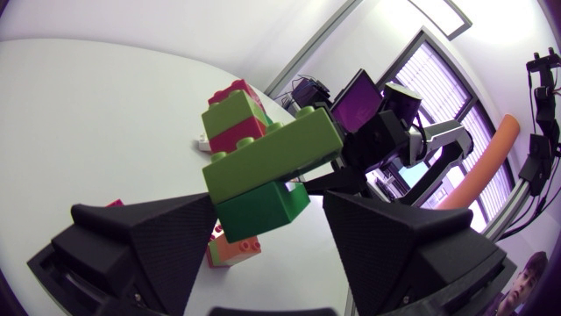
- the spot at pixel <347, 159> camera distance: 0.224 m.
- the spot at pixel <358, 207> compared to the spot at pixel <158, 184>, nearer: The spot at pixel <358, 207>.
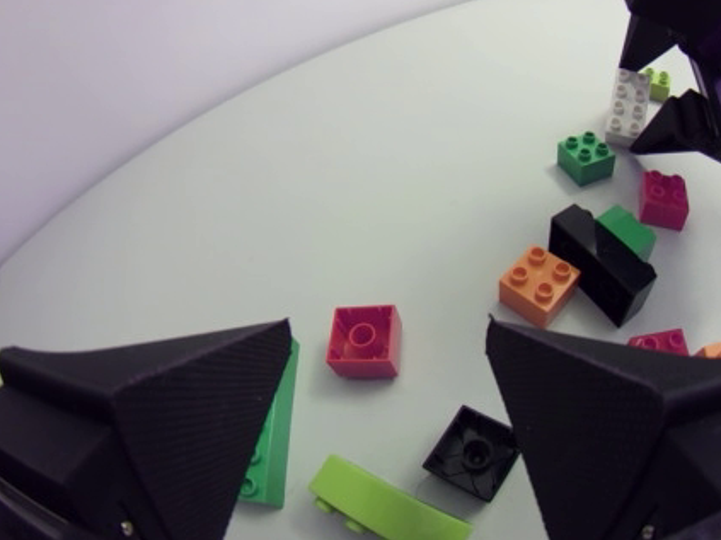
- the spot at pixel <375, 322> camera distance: 0.197 m.
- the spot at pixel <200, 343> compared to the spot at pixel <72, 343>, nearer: The spot at pixel <200, 343>.
